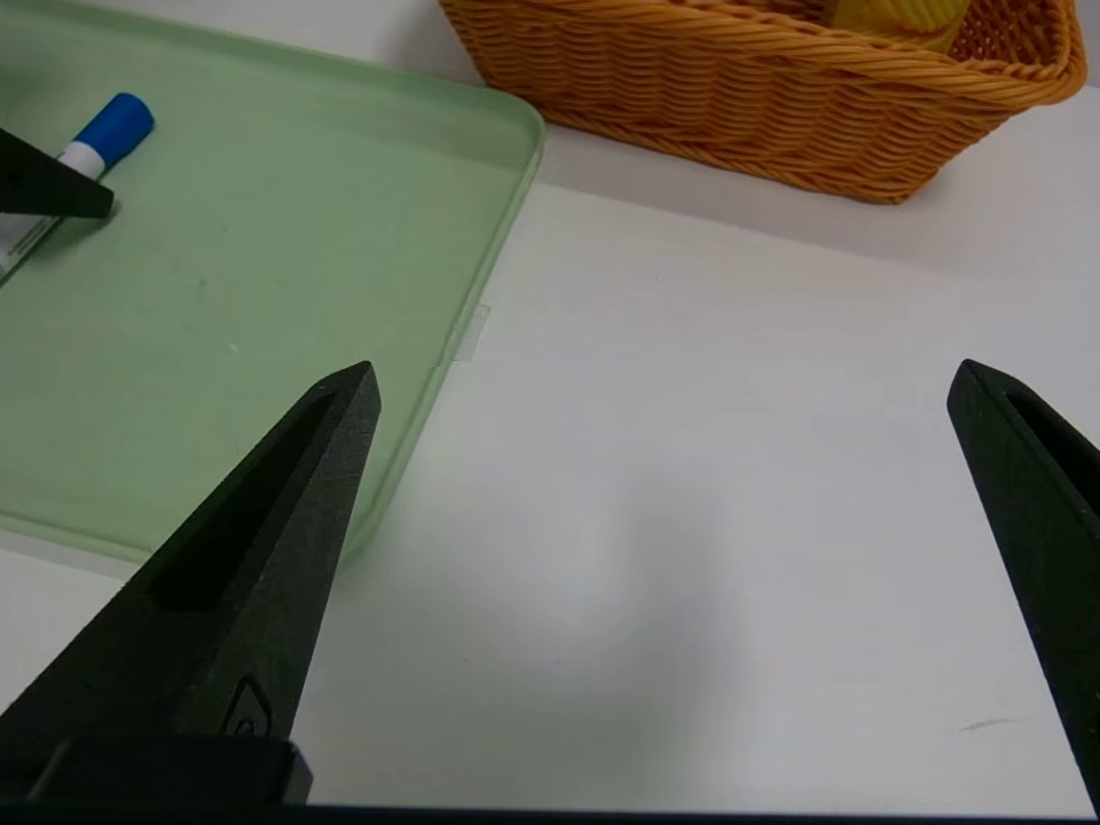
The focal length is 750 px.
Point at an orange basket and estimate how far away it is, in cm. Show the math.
Location: (827, 110)
Edge pixels: (529, 101), (1058, 101)
Size in the image = 1058 - 529 = 529 px
Physical size ~ 23.0 cm
Distance = focal length * physical size / size in the image = 750 * 23.0 / 529 = 32.6 cm
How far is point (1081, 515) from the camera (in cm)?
8.1
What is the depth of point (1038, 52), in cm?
31.3
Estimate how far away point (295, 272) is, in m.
0.302
